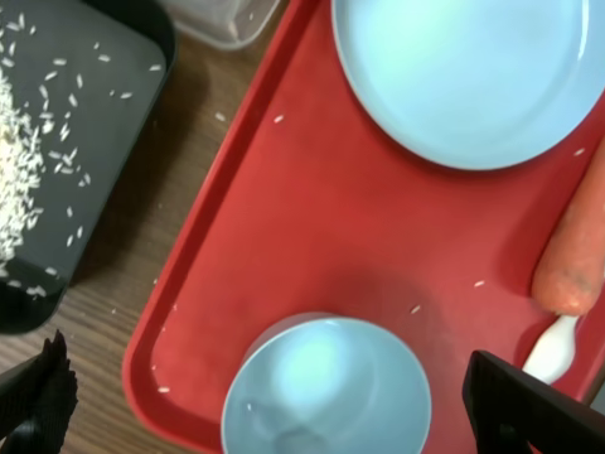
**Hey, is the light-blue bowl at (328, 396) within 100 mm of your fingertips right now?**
no

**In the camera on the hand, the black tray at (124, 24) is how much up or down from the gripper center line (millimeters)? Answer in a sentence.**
The tool-frame vertical offset from the gripper line to the black tray at (124, 24) comes out to 75 mm up.

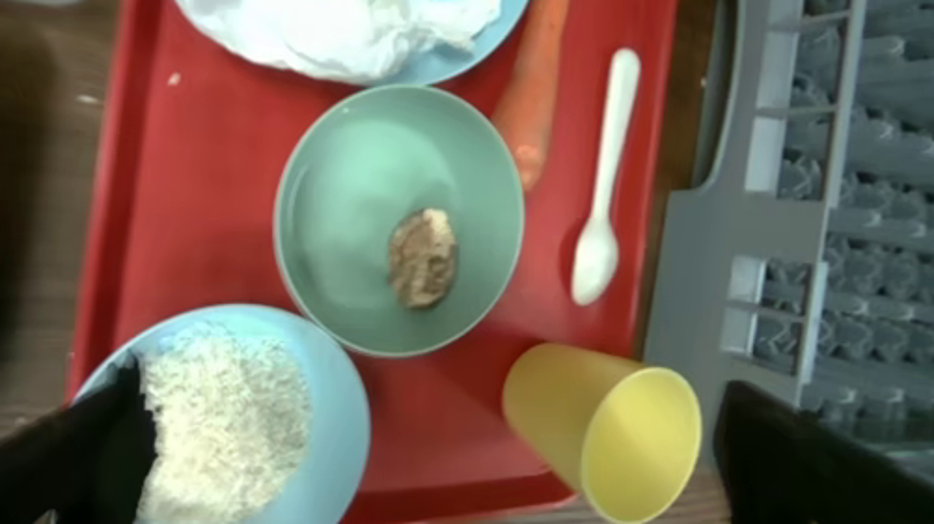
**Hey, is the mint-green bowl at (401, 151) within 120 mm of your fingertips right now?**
no

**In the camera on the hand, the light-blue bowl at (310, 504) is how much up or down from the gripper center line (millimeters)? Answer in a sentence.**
The tool-frame vertical offset from the gripper line to the light-blue bowl at (310, 504) comes out to 166 mm down.

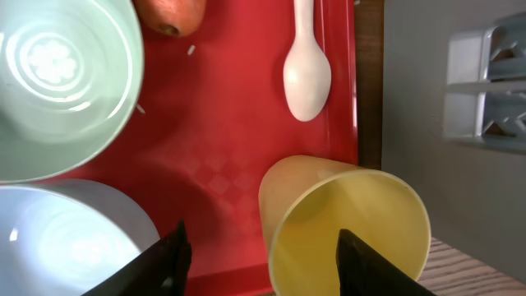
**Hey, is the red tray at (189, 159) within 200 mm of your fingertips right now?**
yes

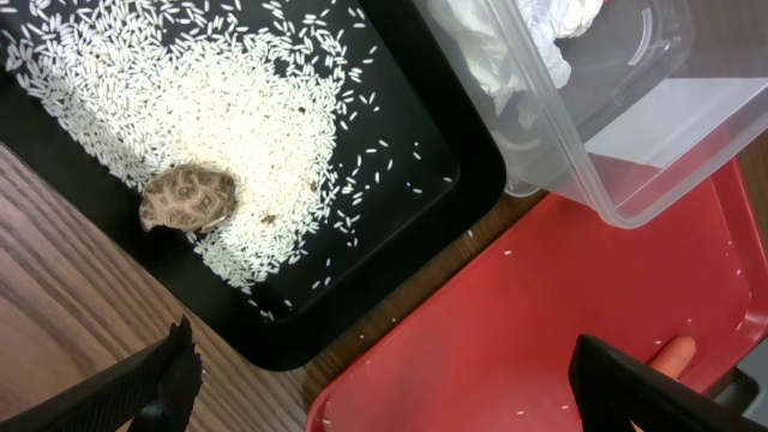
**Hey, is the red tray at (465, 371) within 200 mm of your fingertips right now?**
no

